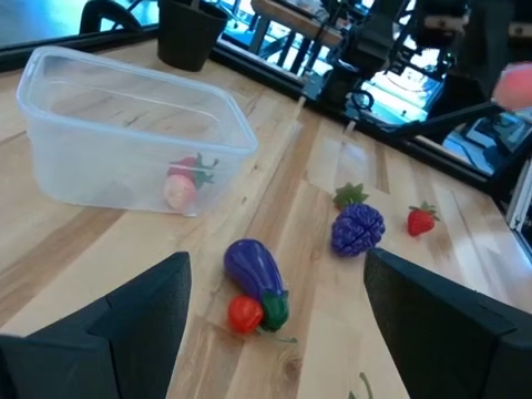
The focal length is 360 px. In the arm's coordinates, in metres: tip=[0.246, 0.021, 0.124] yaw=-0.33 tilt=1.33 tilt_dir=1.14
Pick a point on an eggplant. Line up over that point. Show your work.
Eggplant: at (251, 265)
Spot straight below the gripper: below the picture
Offset right in the picture ≈ 0.042 m
Offset up in the picture ≈ 0.119 m
Picture right, in the arm's axes = (cos(yaw), sin(yaw)) = (cos(-0.33), sin(-0.33)) = (0.946, -0.324)
Picture up, in the arm's axes = (-sin(yaw), cos(yaw)) = (0.324, 0.946)
Move = offset right * picture right + offset up * picture up = 0.042 * (0.946, -0.324) + 0.119 * (0.324, 0.946) = (0.078, 0.099) m
Goal = tip + move = (0.246, 0.021) + (0.078, 0.099) = (0.324, 0.120) m
Length of the move = sqrt(0.078^2 + 0.099^2) = 0.126 m
Lined up to begin with (within 0.02 m)? 0.126 >= 0.02, so no
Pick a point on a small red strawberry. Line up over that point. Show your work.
Small red strawberry: at (422, 216)
Spot straight below the gripper: below the picture
Offset right in the picture ≈ 0.278 m
Offset up in the picture ≈ 0.284 m
Picture right, in the arm's axes = (cos(yaw), sin(yaw)) = (cos(-0.33), sin(-0.33)) = (0.946, -0.324)
Picture up, in the arm's axes = (-sin(yaw), cos(yaw)) = (0.324, 0.946)
Move = offset right * picture right + offset up * picture up = 0.278 * (0.946, -0.324) + 0.284 * (0.324, 0.946) = (0.355, 0.179) m
Goal = tip + move = (0.246, 0.021) + (0.355, 0.179) = (0.601, 0.200) m
Length of the move = sqrt(0.355^2 + 0.179^2) = 0.398 m
Lined up to begin with (within 0.02 m)? 0.398 >= 0.02, so no
